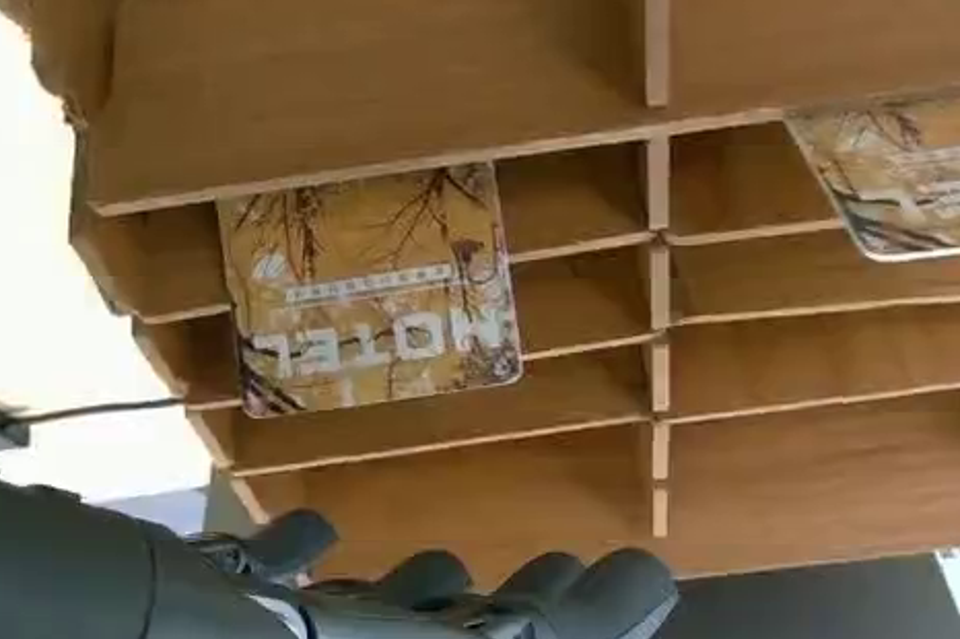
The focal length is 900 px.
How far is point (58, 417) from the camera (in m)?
0.496
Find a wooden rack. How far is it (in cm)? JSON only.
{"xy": [567, 13], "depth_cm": 15.9}
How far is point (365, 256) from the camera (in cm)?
16.8
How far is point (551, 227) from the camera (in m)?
0.170
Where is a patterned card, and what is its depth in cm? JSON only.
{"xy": [367, 260], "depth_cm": 16.8}
